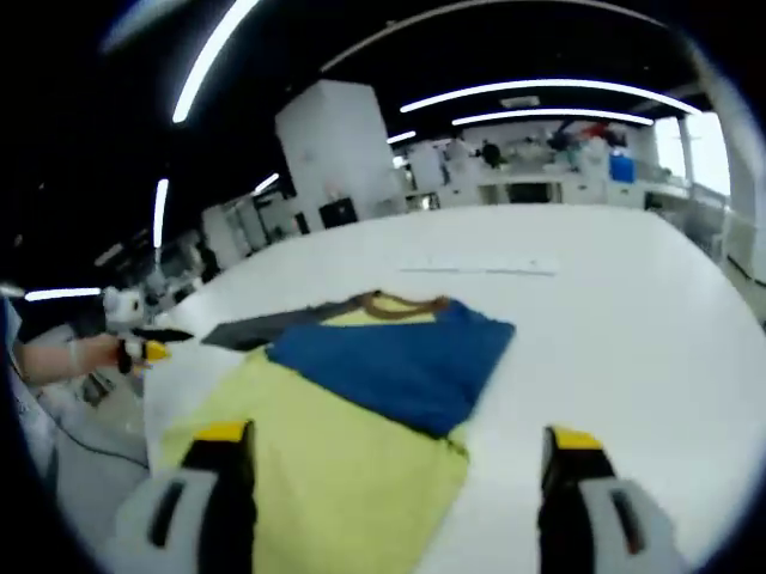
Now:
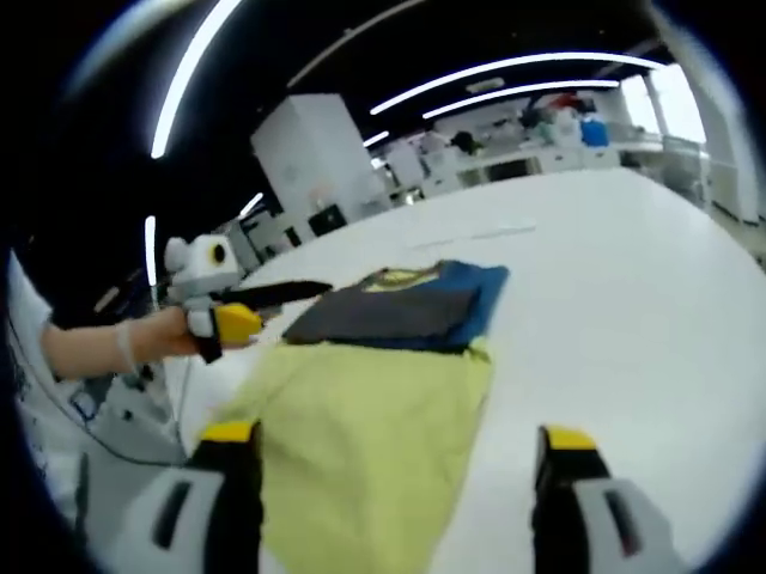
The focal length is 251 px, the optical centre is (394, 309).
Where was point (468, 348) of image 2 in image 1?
[447, 439]
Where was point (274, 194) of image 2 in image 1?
[290, 177]
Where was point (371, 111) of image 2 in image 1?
[401, 109]
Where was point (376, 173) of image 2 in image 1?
[395, 172]
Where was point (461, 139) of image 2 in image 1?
[487, 151]
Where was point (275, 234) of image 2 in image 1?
[286, 217]
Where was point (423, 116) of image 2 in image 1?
[452, 122]
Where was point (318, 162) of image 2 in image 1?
[339, 152]
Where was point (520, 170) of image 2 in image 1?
[540, 194]
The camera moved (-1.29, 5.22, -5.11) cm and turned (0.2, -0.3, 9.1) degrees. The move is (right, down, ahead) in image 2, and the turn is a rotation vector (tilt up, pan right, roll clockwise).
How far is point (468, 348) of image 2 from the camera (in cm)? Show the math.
Match in image 1: (447, 439)
Lens distortion: too large to triangulate
Estimated depth ≈ 21.7 cm
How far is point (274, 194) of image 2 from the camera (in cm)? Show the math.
Match in image 1: (290, 177)
Lens distortion: too large to triangulate
Estimated depth ≈ 292.8 cm
